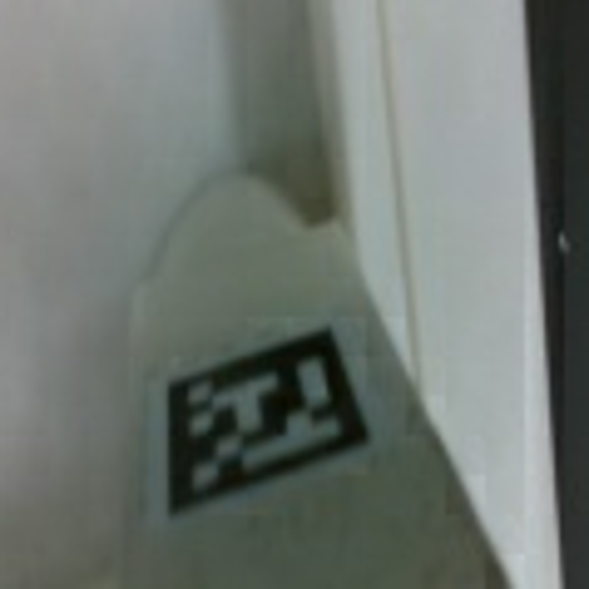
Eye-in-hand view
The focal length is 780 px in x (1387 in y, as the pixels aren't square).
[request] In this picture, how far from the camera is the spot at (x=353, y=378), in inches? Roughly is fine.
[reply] About 3 in.
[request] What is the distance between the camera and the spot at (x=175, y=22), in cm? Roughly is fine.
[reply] The camera is 14 cm from the spot at (x=175, y=22).
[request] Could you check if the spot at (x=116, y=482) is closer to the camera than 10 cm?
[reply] No
